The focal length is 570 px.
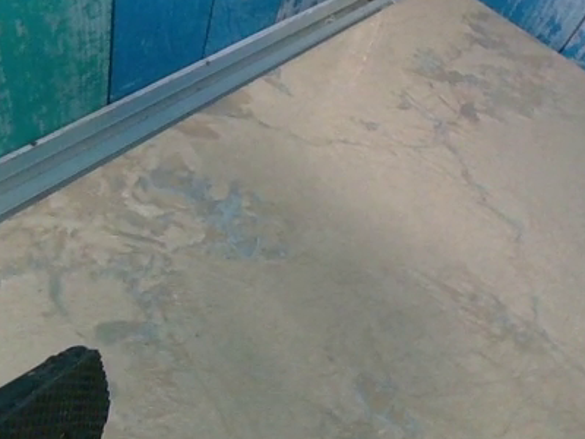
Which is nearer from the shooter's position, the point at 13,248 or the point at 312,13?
the point at 13,248

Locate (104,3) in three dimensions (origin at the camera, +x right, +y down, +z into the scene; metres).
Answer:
(-0.100, -0.116, 0.310)

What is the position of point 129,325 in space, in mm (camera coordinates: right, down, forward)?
(-66, 43, 246)

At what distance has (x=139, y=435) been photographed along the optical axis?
22.2cm

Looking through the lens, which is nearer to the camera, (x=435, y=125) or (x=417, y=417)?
(x=417, y=417)

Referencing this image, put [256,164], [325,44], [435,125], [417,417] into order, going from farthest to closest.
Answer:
[325,44], [435,125], [256,164], [417,417]

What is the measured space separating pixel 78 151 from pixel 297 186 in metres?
0.123

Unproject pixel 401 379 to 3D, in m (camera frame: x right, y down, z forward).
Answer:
(0.049, 0.071, 0.256)

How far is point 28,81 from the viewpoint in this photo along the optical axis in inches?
12.16

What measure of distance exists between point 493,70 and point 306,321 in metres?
0.271

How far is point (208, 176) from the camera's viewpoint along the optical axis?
0.299 metres

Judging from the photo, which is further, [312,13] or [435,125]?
[312,13]

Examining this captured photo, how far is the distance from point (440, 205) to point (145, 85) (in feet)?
0.686

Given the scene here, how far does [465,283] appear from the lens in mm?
296

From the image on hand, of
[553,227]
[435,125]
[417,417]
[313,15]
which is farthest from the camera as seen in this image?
[313,15]

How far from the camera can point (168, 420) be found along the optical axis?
22.7 centimetres

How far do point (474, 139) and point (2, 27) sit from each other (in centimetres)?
27.4

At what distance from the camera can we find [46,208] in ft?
0.882

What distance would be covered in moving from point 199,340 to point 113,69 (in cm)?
18.8

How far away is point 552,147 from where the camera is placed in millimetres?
384

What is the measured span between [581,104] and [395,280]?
256 mm

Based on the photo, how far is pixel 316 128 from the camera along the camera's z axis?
0.339 m

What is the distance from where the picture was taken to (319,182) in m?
0.314
